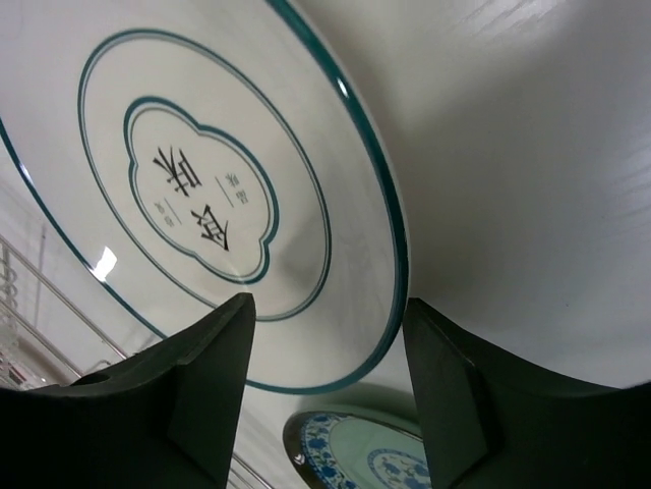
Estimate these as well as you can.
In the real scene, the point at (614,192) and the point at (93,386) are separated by 12 centimeters, point to point.
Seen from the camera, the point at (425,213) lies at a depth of 13 centimeters.
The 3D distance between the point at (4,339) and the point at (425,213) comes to 65 centimeters.
